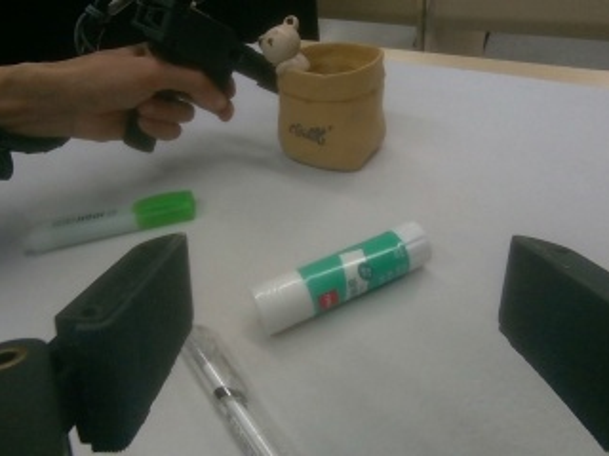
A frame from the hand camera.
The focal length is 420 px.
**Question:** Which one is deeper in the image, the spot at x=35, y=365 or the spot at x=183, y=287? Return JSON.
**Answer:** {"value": "spot at x=183, y=287"}

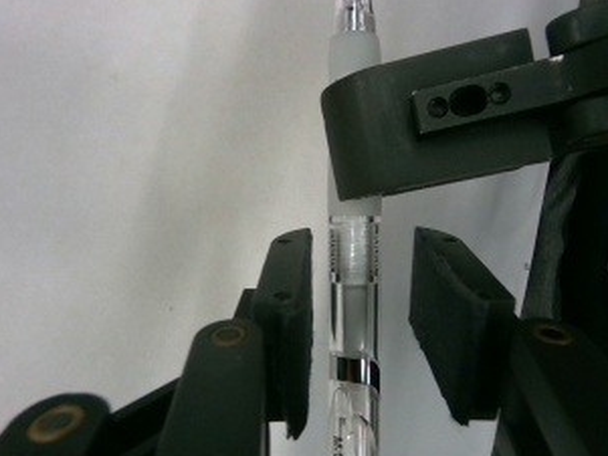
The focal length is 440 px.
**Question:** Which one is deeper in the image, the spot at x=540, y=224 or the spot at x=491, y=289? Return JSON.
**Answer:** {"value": "spot at x=540, y=224"}

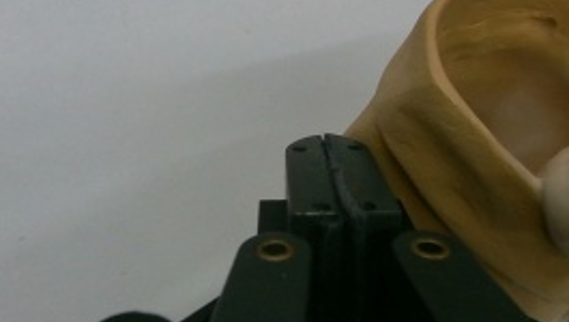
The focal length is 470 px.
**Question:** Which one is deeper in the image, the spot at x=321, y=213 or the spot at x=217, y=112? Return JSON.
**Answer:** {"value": "spot at x=217, y=112"}

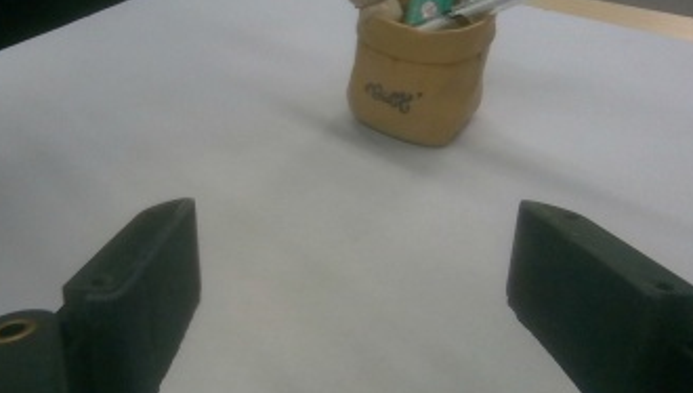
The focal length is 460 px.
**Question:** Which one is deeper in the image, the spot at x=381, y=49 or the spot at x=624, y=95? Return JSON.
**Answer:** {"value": "spot at x=624, y=95"}

